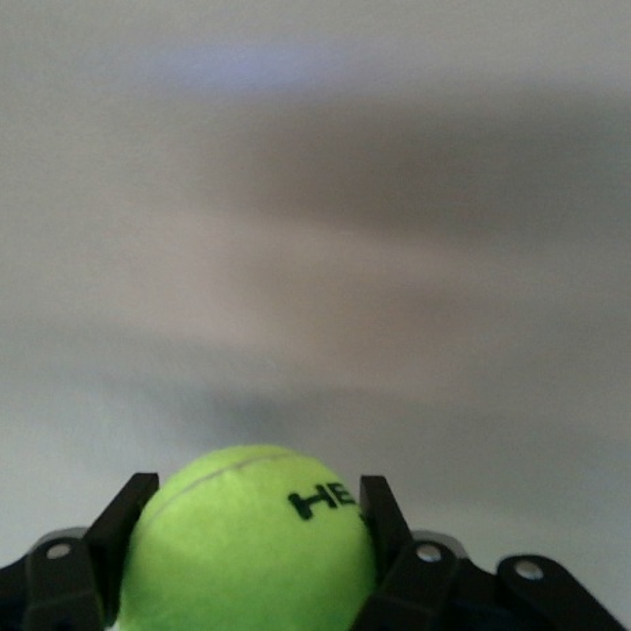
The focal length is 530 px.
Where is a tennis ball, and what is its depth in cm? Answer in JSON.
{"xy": [253, 539], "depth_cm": 12.1}
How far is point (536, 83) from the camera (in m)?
0.16
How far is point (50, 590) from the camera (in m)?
0.10
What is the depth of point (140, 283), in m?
0.20
